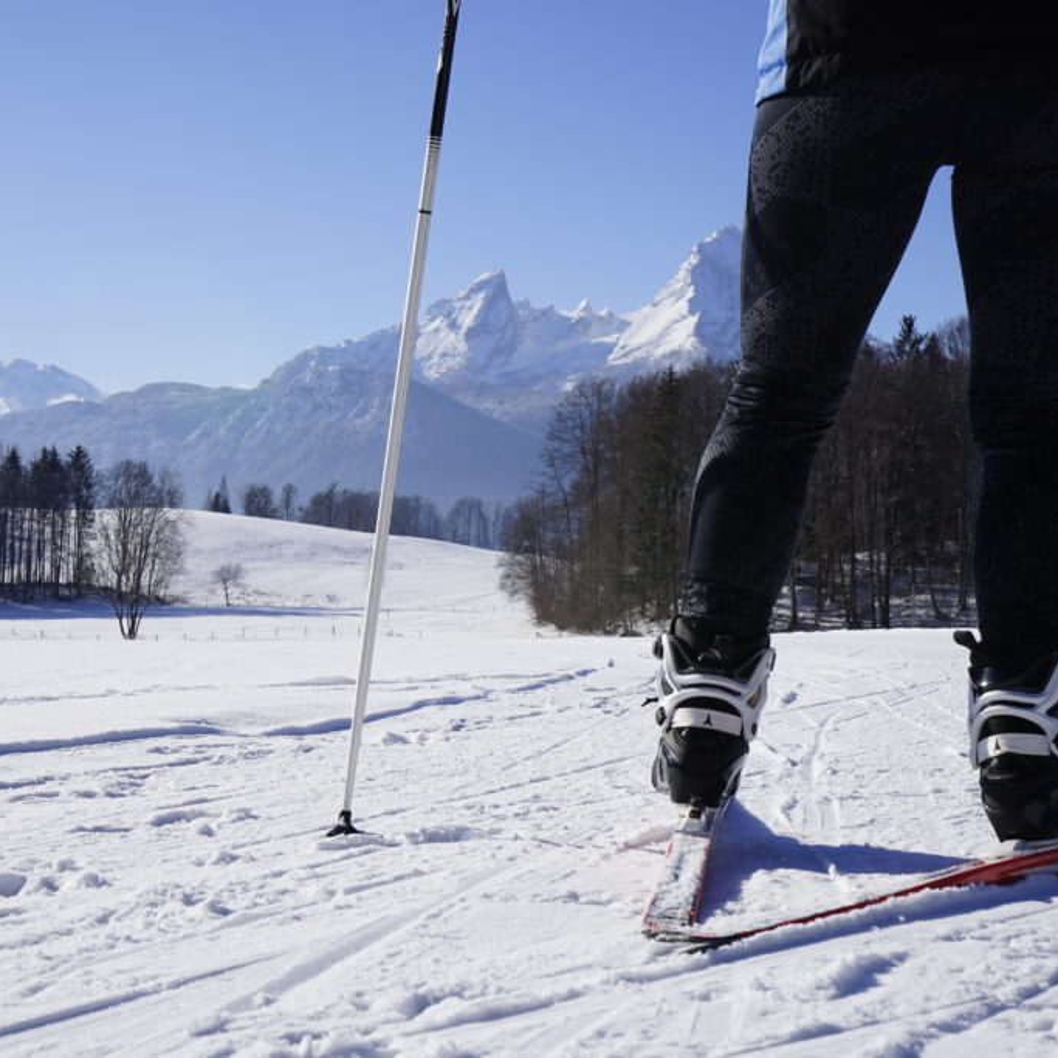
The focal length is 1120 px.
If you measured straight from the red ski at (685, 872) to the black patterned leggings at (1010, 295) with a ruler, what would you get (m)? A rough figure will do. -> 0.8 m.
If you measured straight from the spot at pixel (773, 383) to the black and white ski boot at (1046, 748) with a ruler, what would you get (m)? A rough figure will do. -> 0.5 m.
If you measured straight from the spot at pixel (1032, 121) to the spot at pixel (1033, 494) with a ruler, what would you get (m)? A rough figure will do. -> 0.4 m.
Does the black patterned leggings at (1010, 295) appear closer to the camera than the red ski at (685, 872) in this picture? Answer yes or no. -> No.
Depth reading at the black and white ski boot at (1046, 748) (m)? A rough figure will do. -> 1.2 m.
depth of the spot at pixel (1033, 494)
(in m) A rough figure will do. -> 1.3 m.
